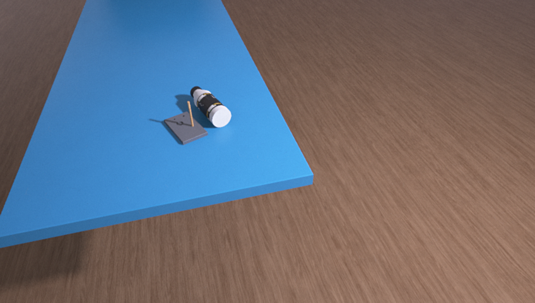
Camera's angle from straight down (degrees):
49 degrees
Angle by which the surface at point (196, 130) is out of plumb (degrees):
90 degrees
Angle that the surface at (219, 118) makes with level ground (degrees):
90 degrees
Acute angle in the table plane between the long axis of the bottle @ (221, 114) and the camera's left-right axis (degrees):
56 degrees
